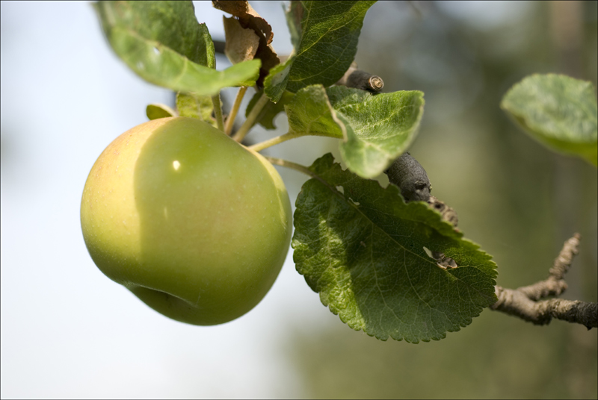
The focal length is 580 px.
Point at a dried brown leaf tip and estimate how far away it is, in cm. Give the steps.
Position in the image: (239, 41)
Edges: (229, 18), (247, 60)
Span in pixels = sqrt((247 - 229)^2 + (60 - 18)^2) = 46 px
True span ≈ 1.5 cm
Depth = focal length * true span / span in pixels = 580 * 1.5 / 46 = 18.9 cm
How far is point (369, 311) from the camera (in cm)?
18.3
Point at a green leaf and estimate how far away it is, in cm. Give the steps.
Position in the image: (385, 258)
Edges: (297, 200), (473, 316)
Span in pixels = sqrt((473 - 297)^2 + (316 - 200)^2) = 211 px
True span ≈ 6.7 cm
Depth = focal length * true span / span in pixels = 580 * 6.7 / 211 = 18.4 cm
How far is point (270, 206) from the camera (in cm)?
17.7
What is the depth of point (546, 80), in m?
0.130
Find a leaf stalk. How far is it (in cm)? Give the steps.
Position in the image: (251, 118)
Edges: (236, 140), (265, 95)
Span in pixels = sqrt((265 - 236)^2 + (140 - 95)^2) = 54 px
True span ≈ 2.0 cm
Depth = focal length * true span / span in pixels = 580 * 2.0 / 54 = 21.5 cm
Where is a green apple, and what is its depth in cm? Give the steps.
Position in the image: (187, 220)
Edges: (100, 156), (272, 283)
Span in pixels = sqrt((272 - 100)^2 + (283 - 156)^2) = 214 px
True span ≈ 6.3 cm
Depth = focal length * true span / span in pixels = 580 * 6.3 / 214 = 17.1 cm
